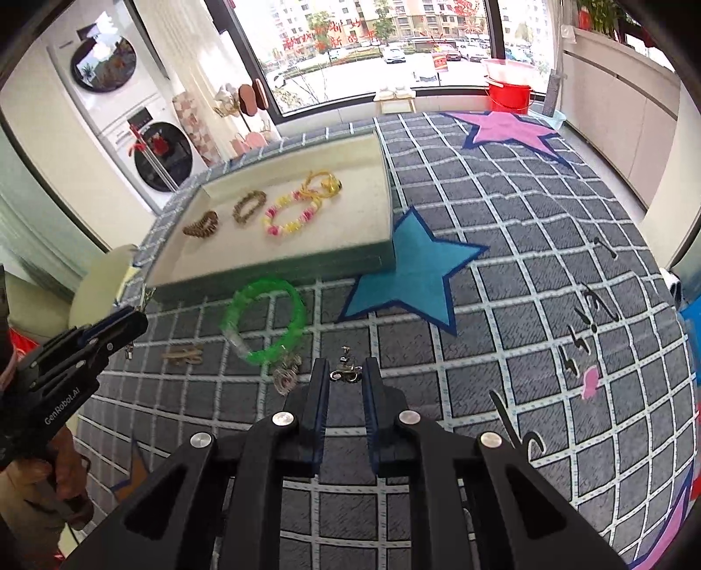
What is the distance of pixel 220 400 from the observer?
0.19 meters

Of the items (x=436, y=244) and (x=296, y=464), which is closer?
(x=296, y=464)

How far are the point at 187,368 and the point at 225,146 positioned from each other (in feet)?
6.55

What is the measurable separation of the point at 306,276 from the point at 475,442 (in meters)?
0.19

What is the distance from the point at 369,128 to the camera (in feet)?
1.24

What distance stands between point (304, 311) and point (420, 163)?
22.9cm

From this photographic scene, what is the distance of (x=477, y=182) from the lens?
247mm

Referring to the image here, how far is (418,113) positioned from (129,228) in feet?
3.71

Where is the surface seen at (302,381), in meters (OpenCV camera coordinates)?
(-0.030, 0.059, 0.187)

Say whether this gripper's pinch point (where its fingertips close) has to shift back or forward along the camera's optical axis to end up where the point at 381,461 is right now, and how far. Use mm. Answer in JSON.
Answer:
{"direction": "back", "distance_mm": 67}

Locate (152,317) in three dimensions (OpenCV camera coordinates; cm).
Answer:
(-23.9, 2.3, 27.7)

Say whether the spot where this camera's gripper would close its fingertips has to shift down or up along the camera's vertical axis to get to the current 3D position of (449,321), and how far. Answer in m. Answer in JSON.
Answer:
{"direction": "up", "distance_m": 0.021}

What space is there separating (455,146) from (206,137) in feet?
6.27

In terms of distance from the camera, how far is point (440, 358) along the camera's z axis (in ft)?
0.56

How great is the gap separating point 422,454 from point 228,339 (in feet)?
0.67

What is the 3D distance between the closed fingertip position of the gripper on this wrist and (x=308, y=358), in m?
0.07

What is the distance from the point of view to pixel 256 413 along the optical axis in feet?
0.59

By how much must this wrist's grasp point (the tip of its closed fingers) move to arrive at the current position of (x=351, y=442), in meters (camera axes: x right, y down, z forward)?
(0.004, 0.055, 0.026)

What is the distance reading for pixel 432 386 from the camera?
0.16 meters

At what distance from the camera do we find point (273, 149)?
42.6 centimetres

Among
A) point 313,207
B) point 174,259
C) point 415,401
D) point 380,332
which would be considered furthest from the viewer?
point 174,259

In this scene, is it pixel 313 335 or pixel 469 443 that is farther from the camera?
pixel 313 335

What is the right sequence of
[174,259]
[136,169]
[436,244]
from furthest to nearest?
[136,169], [174,259], [436,244]

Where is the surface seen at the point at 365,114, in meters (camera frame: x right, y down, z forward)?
(0.165, -1.357, 1.634)

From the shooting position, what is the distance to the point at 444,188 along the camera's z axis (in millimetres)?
256

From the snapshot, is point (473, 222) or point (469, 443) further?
point (473, 222)

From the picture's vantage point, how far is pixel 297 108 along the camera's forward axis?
1.70 metres
